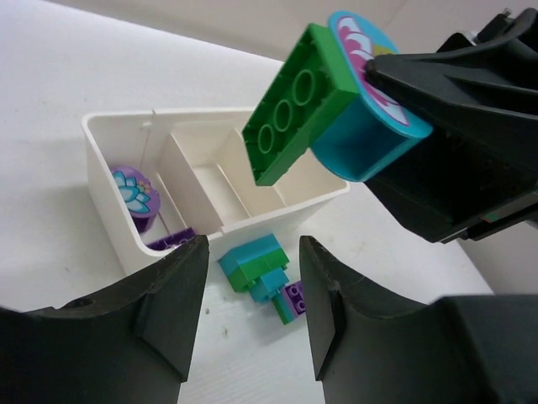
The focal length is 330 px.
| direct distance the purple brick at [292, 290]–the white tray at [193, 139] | 19.8 cm. |
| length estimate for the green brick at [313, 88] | 6.6 cm. |
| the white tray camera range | 37.1 cm. |
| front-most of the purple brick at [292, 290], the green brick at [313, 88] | The green brick. |
